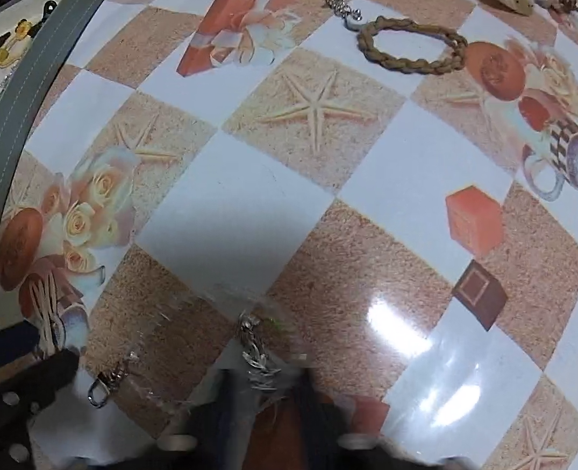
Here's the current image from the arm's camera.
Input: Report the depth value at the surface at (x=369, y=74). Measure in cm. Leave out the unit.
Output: 15.3
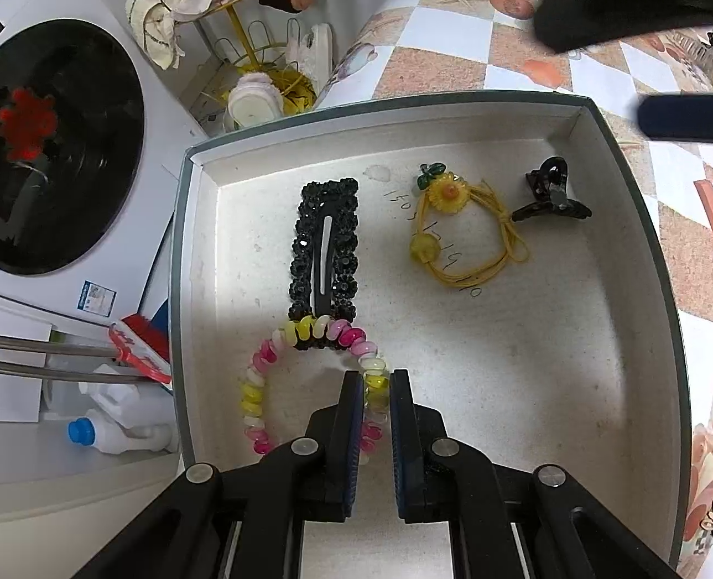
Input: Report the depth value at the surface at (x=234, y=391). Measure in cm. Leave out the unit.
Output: 14.7
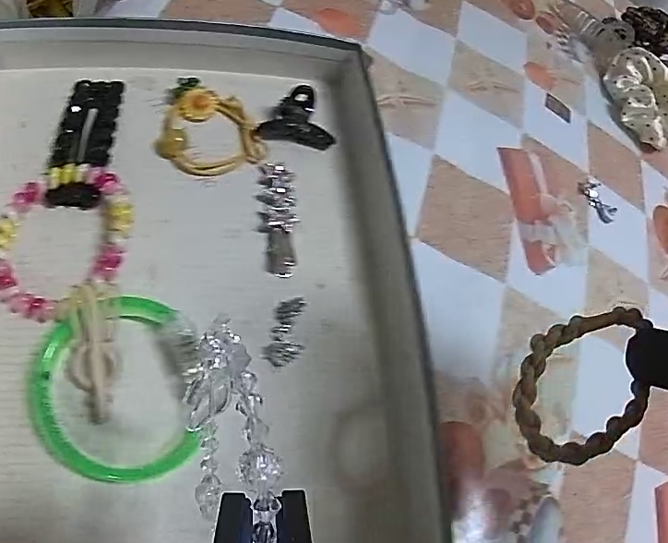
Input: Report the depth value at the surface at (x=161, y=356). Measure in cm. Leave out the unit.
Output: 23.4
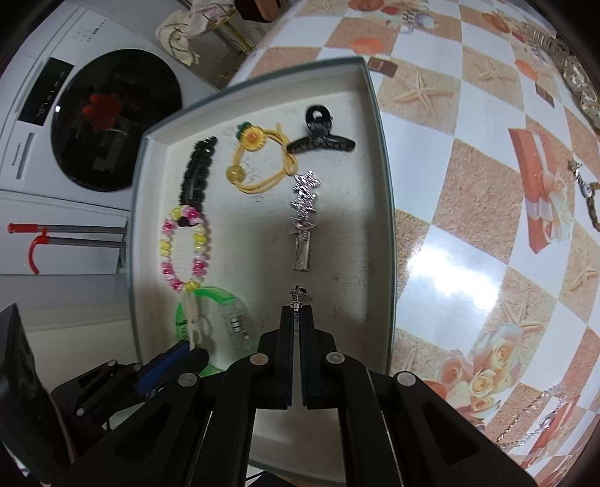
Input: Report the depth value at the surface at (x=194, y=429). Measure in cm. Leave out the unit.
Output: 5.1
